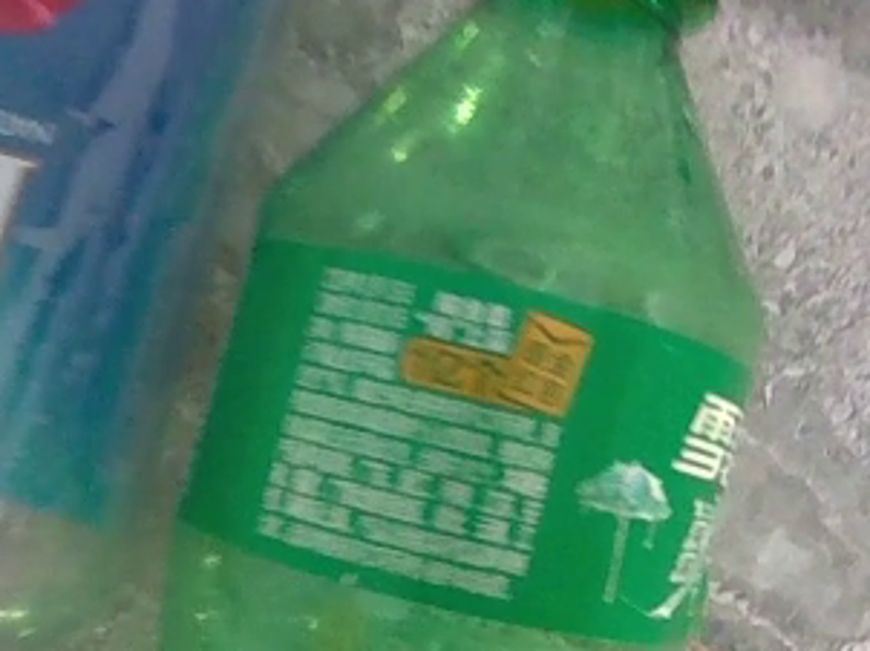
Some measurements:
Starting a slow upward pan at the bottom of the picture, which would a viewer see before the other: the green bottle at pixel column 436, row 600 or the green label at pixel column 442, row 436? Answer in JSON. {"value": "the green bottle"}
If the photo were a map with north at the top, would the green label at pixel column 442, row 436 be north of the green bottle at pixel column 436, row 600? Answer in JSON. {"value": "yes"}
